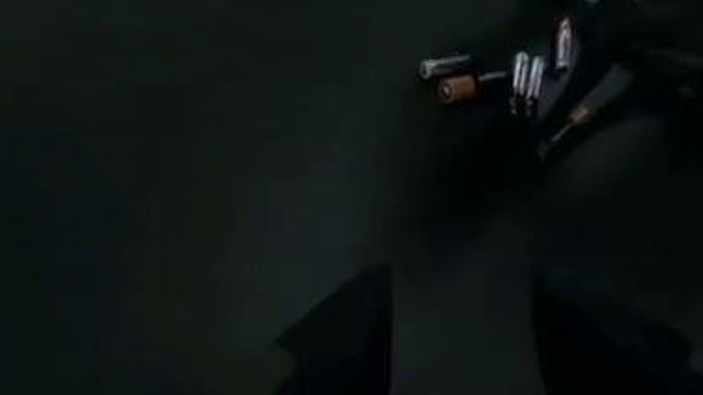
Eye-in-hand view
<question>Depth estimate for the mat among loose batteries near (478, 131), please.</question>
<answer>0.360 m</answer>
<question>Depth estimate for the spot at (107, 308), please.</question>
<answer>0.265 m</answer>
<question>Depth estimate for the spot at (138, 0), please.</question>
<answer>0.321 m</answer>
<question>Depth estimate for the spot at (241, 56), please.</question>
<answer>0.328 m</answer>
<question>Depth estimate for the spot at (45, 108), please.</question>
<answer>0.286 m</answer>
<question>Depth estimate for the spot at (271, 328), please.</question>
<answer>0.282 m</answer>
